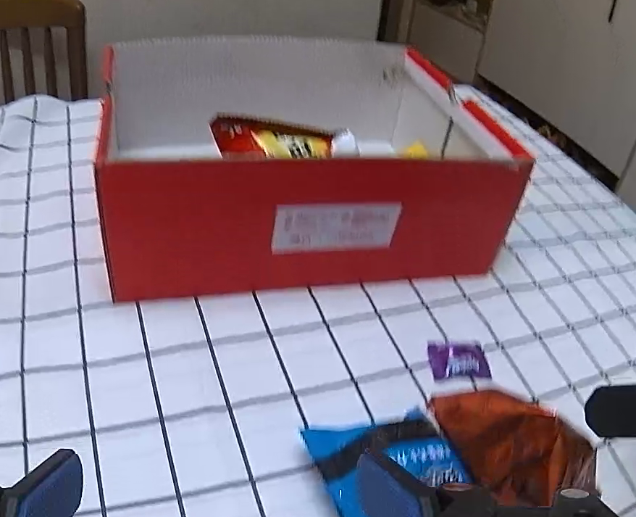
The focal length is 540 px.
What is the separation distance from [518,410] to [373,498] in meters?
0.154

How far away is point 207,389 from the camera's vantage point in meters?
0.295

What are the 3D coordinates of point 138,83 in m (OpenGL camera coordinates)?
(-0.150, 0.157, -0.441)

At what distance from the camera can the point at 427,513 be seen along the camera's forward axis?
0.317ft

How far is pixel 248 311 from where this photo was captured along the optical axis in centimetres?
34.5

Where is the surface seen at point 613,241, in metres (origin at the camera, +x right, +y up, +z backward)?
(0.307, 0.027, -0.501)

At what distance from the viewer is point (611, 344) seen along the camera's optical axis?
15.01 inches

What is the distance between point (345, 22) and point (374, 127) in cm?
95.2

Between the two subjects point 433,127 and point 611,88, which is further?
point 611,88

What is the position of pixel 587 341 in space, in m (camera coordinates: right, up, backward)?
(0.210, -0.056, -0.379)

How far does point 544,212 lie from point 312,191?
0.306 m

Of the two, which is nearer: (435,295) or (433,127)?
(435,295)

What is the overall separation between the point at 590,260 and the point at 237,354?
1.127ft

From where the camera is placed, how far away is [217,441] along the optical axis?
269 mm

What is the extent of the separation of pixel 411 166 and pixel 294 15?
3.662 ft

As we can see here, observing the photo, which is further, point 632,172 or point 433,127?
point 632,172

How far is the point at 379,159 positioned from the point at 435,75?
19.4 centimetres

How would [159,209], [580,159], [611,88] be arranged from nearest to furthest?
[159,209] → [611,88] → [580,159]

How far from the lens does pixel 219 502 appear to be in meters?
0.243

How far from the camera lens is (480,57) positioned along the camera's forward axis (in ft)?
8.608

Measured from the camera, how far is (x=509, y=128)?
26.08 inches

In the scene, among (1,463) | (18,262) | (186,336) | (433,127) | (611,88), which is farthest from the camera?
(611,88)

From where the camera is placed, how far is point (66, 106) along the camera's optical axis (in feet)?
1.767
